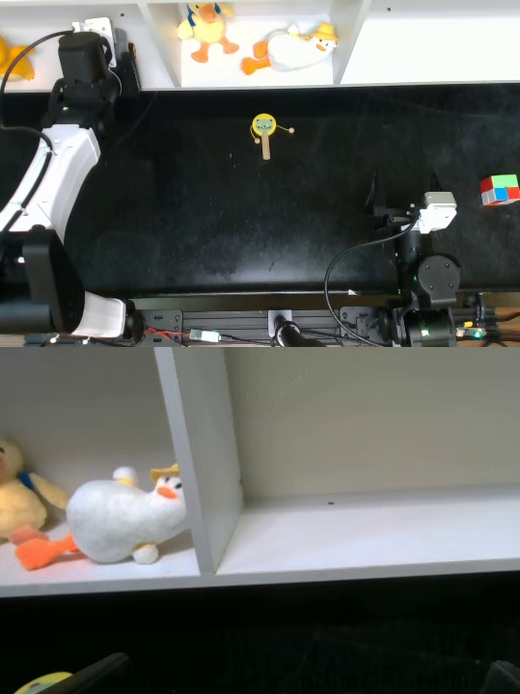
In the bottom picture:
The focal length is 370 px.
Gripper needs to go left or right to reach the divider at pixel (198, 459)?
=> Hmm, left.
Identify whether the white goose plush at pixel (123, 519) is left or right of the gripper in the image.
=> Pretty sure it's left.
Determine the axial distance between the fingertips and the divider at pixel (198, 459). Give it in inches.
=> Still 8.3 inches.
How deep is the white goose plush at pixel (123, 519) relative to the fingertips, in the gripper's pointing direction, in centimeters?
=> 21.3 centimeters forward.
